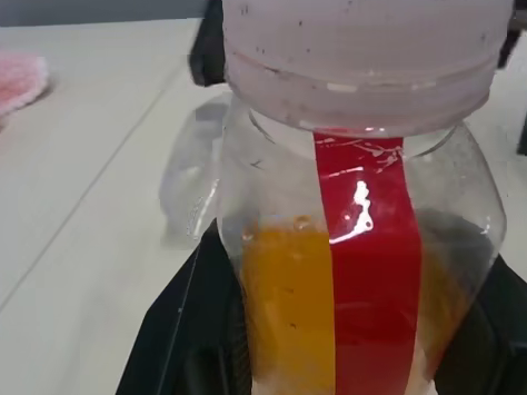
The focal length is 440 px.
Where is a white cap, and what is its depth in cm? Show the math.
Location: (378, 40)
Edge pixels: (224, 23), (507, 23)
Span in pixels = 507 - 224 = 283 px
Physical span ≈ 3.7 cm
Depth = focal length * physical span / span in pixels = 440 * 3.7 / 283 = 5.8 cm
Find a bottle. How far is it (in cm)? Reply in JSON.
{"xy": [390, 211], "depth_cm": 5.7}
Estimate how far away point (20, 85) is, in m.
0.474
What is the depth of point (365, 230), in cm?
5.6
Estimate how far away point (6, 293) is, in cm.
25.8
